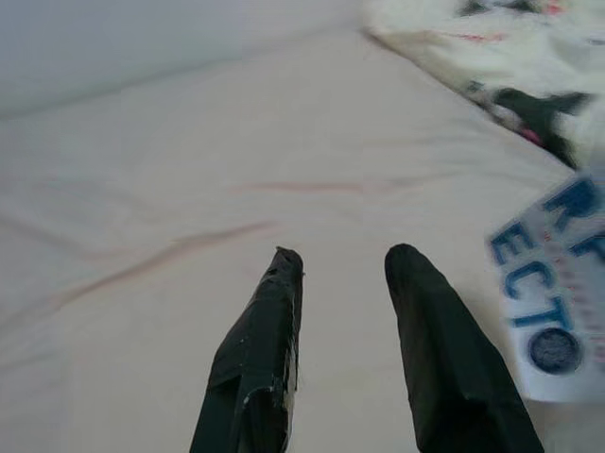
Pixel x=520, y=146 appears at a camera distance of 54 cm.
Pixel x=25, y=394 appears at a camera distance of 40 cm.
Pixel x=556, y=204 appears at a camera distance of 25 cm.
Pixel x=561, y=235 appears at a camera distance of 25 cm.
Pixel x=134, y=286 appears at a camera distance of 47 cm.
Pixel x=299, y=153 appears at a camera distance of 60 cm.
